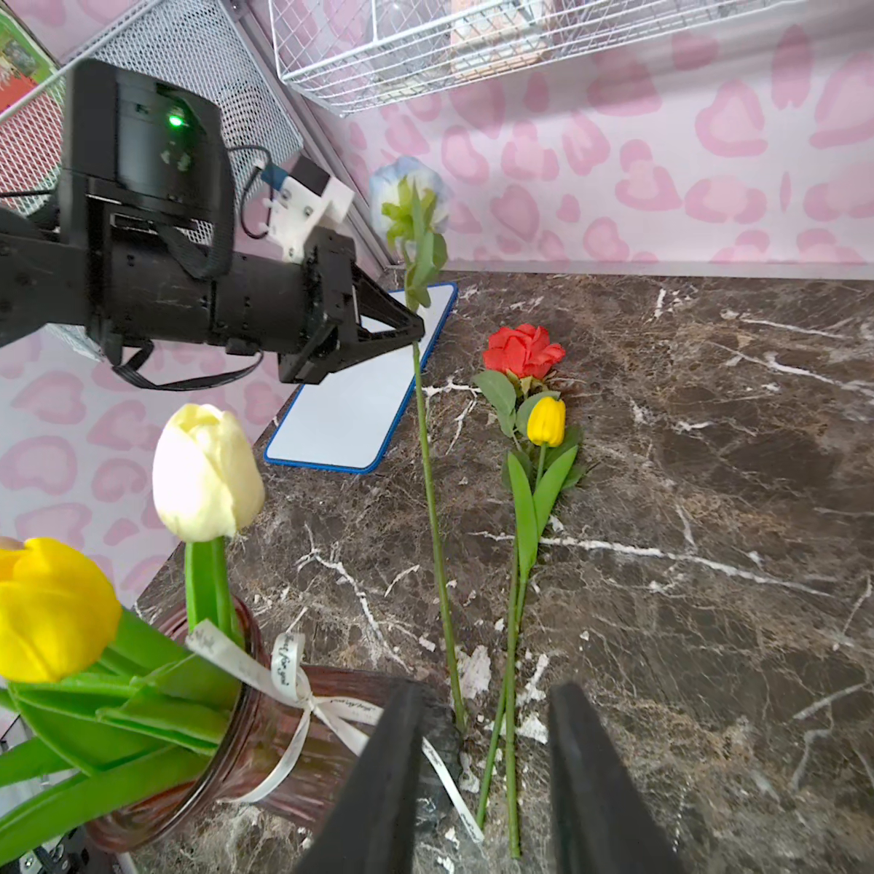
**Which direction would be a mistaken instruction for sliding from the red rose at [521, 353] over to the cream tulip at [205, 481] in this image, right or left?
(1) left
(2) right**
2

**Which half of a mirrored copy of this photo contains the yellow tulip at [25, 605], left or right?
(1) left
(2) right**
2

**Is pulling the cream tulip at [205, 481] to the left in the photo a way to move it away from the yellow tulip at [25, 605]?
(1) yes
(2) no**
2

